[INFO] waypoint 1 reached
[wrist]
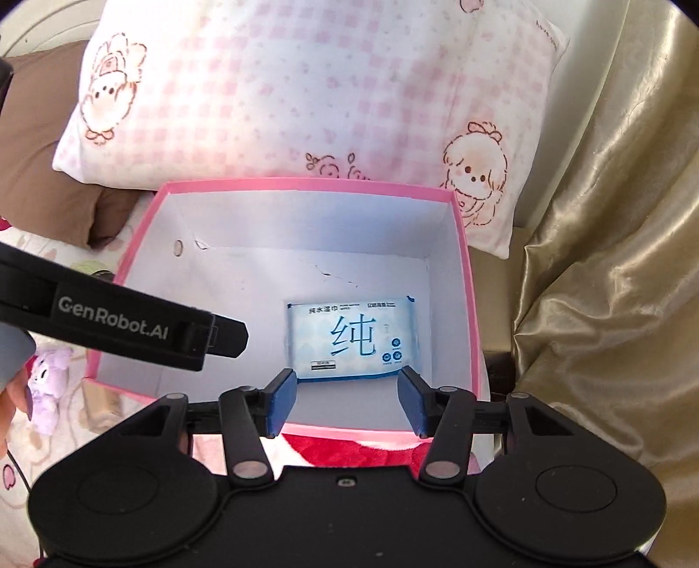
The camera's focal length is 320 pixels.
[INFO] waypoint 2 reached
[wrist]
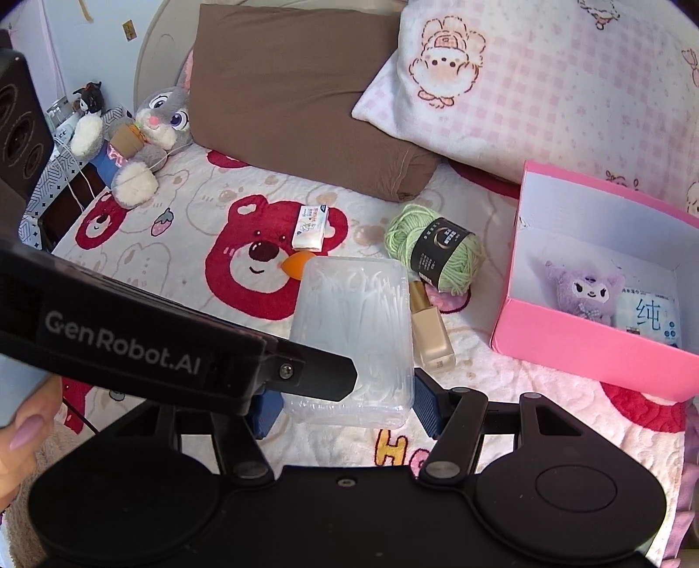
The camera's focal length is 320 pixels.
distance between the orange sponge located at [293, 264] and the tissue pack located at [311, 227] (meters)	0.07
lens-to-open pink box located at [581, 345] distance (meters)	0.23
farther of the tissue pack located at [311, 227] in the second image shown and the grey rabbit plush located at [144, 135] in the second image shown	grey rabbit plush
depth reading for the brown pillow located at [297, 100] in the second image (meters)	0.48
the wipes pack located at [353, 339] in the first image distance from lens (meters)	0.29
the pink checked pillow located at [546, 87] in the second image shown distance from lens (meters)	0.31
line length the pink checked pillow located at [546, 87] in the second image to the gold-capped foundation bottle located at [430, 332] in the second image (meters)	0.37
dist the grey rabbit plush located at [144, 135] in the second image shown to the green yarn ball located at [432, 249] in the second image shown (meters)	0.76
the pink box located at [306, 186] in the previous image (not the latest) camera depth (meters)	0.27
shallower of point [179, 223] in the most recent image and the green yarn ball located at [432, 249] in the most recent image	green yarn ball located at [432, 249] in the most recent image
